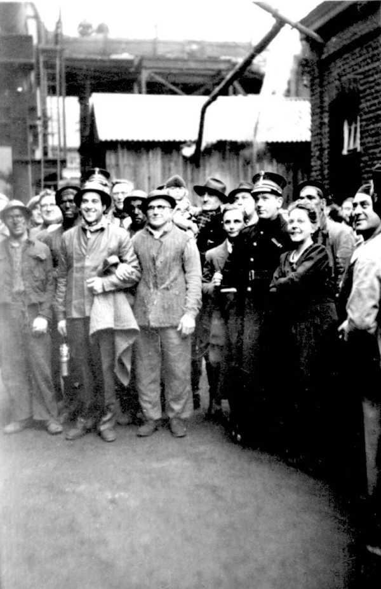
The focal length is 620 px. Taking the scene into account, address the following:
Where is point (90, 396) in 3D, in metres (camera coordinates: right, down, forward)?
(-0.92, 0.94, 5.70)

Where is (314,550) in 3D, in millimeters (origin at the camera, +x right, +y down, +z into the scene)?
(712, 1469, 3545)

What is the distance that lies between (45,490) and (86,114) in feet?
56.3

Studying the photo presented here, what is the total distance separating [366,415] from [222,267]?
2680mm

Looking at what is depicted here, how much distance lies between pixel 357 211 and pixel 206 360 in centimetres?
236

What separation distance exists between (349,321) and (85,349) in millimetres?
2812

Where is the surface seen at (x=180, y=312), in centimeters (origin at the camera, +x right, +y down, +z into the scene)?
(-9, 17, 570)

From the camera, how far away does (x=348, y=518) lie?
395 centimetres

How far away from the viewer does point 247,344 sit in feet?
17.3

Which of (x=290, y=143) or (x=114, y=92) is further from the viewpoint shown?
(x=114, y=92)

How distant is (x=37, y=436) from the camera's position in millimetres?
5570

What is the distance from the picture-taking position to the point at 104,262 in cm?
557

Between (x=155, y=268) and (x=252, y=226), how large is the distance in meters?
0.98

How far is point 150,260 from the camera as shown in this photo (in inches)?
225

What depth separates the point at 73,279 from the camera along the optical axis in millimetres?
5602

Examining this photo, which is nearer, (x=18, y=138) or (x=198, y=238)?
(x=18, y=138)

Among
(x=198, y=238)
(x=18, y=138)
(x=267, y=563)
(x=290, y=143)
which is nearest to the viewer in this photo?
(x=267, y=563)

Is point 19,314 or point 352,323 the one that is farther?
point 19,314

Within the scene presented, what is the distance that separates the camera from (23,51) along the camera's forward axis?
4.54 meters

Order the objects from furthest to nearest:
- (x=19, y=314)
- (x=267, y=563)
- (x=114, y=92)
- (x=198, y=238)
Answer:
(x=114, y=92)
(x=198, y=238)
(x=19, y=314)
(x=267, y=563)

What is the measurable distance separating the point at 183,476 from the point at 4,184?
2585 mm

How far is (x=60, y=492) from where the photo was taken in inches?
172

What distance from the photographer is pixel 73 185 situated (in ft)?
21.8
